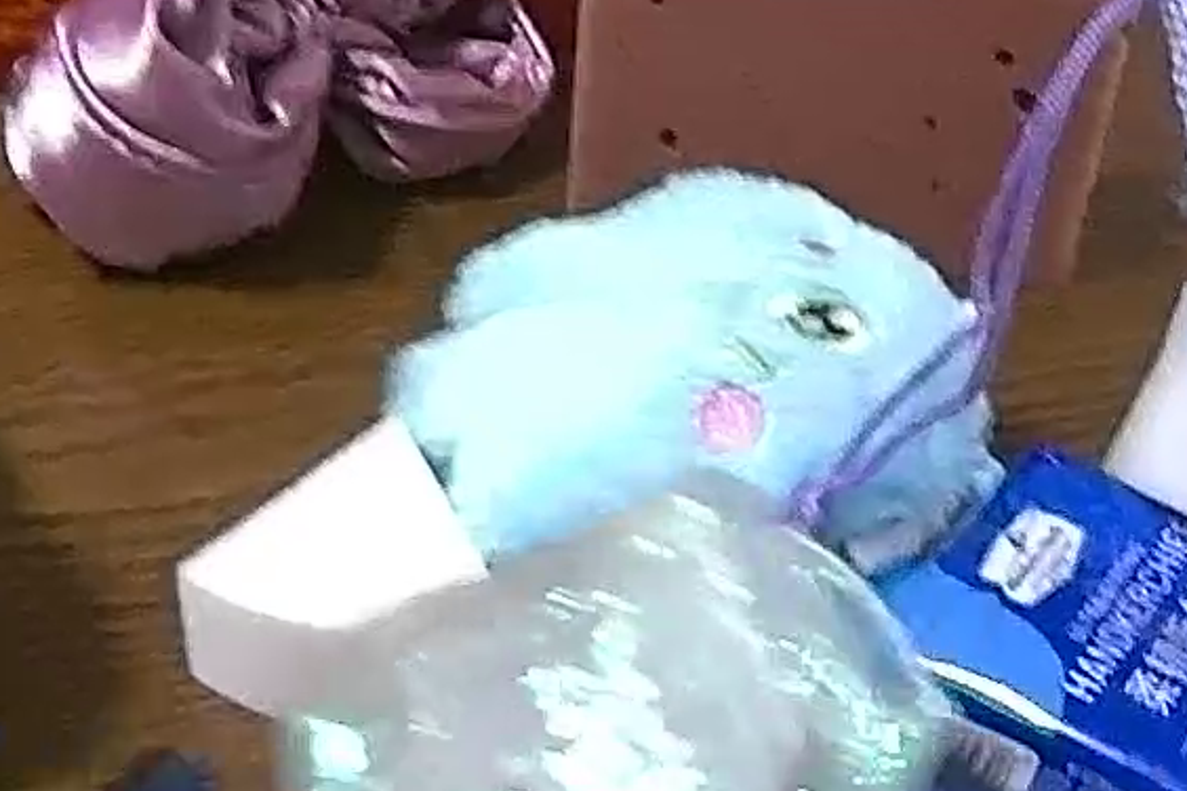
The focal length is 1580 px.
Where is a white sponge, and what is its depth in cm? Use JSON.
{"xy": [312, 585], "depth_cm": 19.6}
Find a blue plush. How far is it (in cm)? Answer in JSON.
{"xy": [691, 354], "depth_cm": 21.4}
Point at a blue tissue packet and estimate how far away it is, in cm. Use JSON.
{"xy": [1175, 670], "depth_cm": 18.2}
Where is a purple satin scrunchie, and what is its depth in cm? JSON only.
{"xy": [270, 59], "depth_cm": 27.6}
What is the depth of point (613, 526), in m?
0.149
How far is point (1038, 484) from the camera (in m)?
0.212
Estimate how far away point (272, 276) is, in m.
0.288
